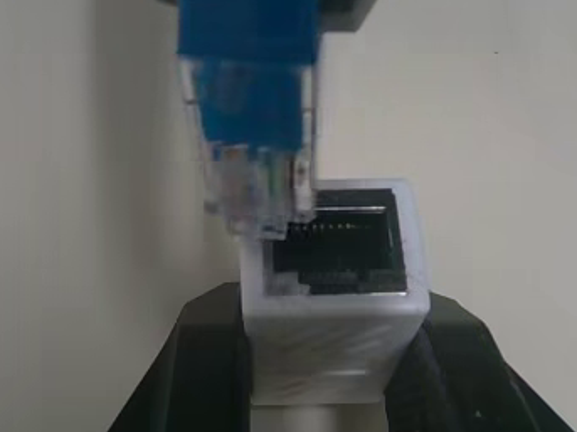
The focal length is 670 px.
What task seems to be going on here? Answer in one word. Insertion
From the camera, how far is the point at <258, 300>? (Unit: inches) About 2.9 inches
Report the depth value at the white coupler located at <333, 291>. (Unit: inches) About 3.0 inches
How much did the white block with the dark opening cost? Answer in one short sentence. The photo can't show what it cost.
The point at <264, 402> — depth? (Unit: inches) About 3.7 inches
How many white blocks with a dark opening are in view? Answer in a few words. Just one.
